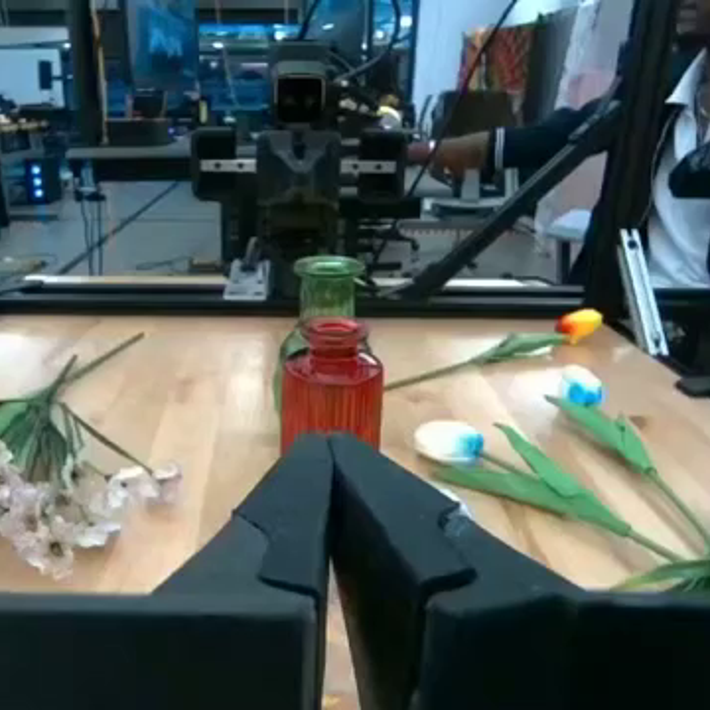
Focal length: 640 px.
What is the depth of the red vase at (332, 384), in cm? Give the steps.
True size: about 5.0 cm
Opposite edges: (283, 384), (381, 384)
Size in pixels = 381 - 283 = 98 px
Distance from the camera = focal length * true size / size in pixels = 640 * 5.0 / 98 = 32.7 cm
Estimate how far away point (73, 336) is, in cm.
70.8
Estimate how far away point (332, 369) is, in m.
0.32
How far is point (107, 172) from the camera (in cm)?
137.0
